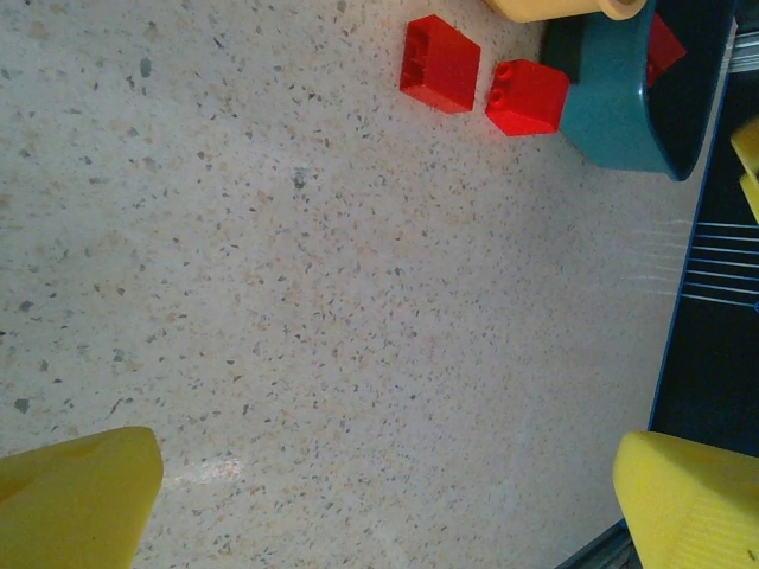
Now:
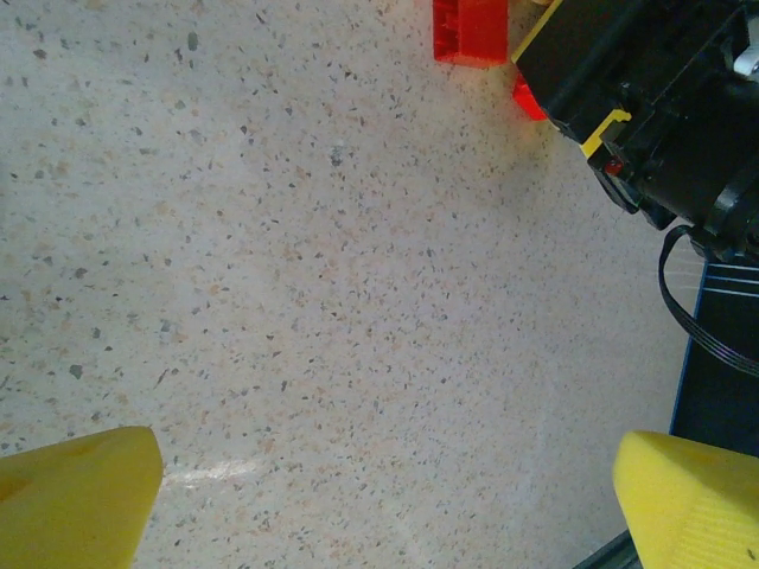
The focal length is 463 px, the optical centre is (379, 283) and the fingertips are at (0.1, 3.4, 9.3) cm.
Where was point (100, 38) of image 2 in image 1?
[44, 67]
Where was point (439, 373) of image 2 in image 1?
[408, 390]
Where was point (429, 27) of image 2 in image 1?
[398, 46]
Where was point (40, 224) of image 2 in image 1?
out of view
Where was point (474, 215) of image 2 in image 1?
[445, 232]
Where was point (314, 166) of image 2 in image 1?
[277, 190]
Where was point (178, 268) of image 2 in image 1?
[131, 297]
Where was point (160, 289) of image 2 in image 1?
[113, 319]
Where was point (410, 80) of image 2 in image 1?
[378, 99]
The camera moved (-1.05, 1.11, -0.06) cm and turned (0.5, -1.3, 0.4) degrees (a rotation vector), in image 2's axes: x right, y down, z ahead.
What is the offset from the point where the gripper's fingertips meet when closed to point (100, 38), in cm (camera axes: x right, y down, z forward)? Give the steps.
Match in image 1: (44, 67)
Lens distortion: small
With the camera's turn undone = (44, 67) rotated by (-0.5, 1.3, -0.4) degrees = (60, 78)
Parallax in x = 60 - 100 = -40 px
Pixels from centre = 60 - 379 = -319 px
Depth = (focal length * move right - pixels from centre * move ahead) / parallax = (463 * (-1.05) - (-319) * (-0.06)) / (-40) = (-486.15 - 19.14) / (-40) = -505.29 / (-40) = 12.6 cm
Right of the camera: about -7.7 cm
Down from the camera: about -6.8 cm
Offset = (right, down, depth) - fingertips = (-7.7, -6.8, 12.6) - (0.1, 3.4, 9.3) = (-7.8, -10.2, 3.3) cm
If I closed now, would that point be between the fingertips? no
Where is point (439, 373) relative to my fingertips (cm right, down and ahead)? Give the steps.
Match in image 1: (408, 390)
Lens distortion: small
With the camera's turn undone = (408, 390) rotated by (-0.5, 1.3, -0.4) degrees = (419, 394)
Parallax in y = 394 - 373 = 21 px
Pixels from centre = 394 - 283 = 111 px
Depth = (focal length * move down - pixels from centre * move ahead) / parallax = (463 * 1.11 - 111 * (-0.06)) / 21 = (513.93 - (-6.66)) / 21 = 520.59 / 21 = 24.8 cm
Right of the camera = (x - centre x) * depth / focal length = (439 - 379) * 24.8 / 463 = 3.2 cm
Down from the camera = (y - centre y) * depth / focal length = (373 - 283) * 24.8 / 463 = 4.8 cm
Offset = (right, down, depth) - fingertips = (3.2, 4.8, 24.8) - (0.1, 3.4, 9.3) = (3.1, 1.4, 15.5) cm
If I closed now, would that point be between the fingertips? no
